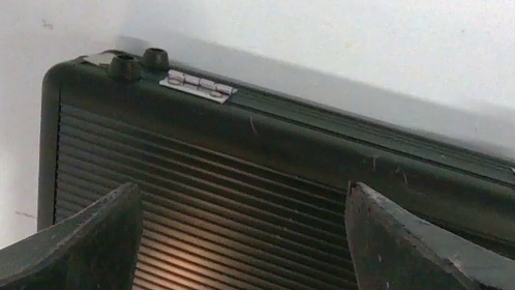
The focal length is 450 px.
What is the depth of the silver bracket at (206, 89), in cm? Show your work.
Physical size ≈ 3.2 cm
Opposite edges: (166, 77), (230, 96)
Size in the image = √((230 − 166)² + (96 − 77)²) = 67 px
Distance = focal length × physical size / size in the image = 450 × 3.2 / 67 = 21.5 cm
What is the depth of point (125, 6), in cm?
24.7
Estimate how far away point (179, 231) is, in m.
0.20
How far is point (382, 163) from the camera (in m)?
0.17
